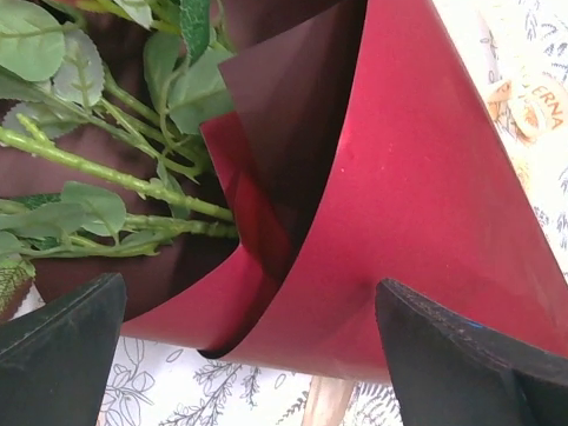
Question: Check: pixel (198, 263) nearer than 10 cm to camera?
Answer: no

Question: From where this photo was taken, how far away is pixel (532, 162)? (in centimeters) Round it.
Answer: Roughly 35 cm.

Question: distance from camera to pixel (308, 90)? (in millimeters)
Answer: 148 mm from the camera.

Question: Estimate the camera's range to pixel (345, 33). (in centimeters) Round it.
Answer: Pixel (345, 33) sits about 14 cm away.

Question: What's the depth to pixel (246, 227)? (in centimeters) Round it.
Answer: Somewhere near 16 cm.

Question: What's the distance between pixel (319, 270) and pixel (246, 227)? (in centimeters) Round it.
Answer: Close to 3 cm.

